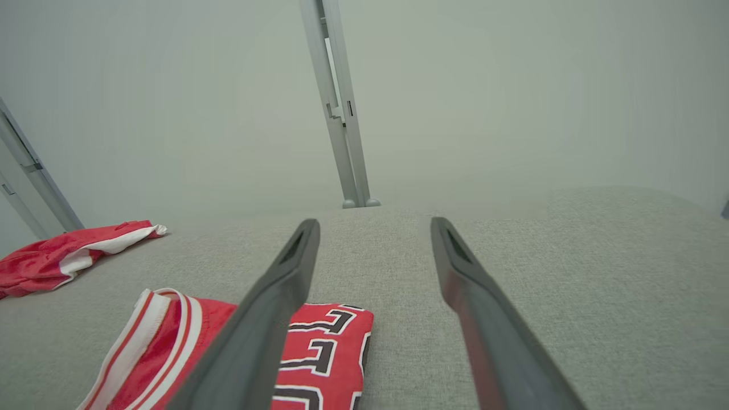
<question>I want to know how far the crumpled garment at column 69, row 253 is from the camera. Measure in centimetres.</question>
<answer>around 40.8cm</answer>
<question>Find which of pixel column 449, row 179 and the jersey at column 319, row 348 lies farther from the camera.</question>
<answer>pixel column 449, row 179</answer>
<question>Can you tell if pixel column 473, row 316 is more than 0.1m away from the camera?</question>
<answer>no</answer>
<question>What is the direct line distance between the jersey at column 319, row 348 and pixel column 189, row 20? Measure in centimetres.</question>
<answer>around 78.0cm</answer>
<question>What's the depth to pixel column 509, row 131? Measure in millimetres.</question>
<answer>around 646mm</answer>
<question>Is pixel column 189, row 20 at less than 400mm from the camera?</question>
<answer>no</answer>
